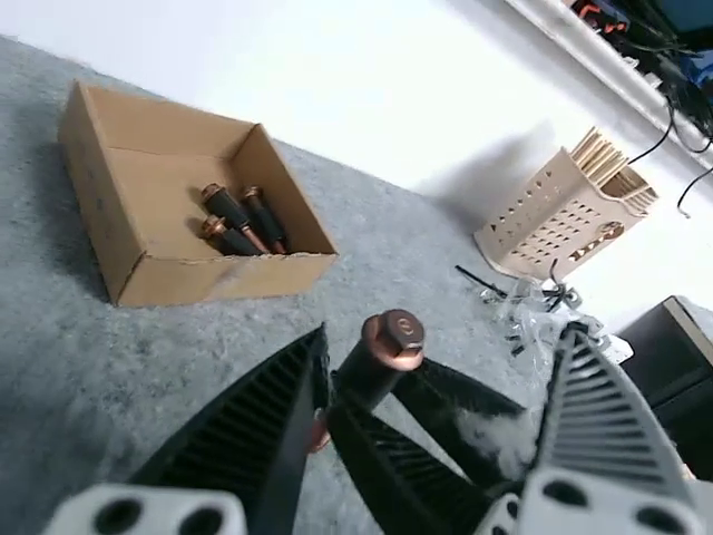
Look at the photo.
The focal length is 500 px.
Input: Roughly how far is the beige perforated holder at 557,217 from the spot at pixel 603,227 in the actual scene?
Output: Around 8.5 centimetres.
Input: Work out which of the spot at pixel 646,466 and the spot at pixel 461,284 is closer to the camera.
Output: The spot at pixel 646,466.
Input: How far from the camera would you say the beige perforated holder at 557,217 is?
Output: Around 60.9 centimetres.
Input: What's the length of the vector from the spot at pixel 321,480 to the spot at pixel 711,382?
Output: Around 114.8 centimetres.
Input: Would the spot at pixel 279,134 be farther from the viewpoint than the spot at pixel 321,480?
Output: Yep.
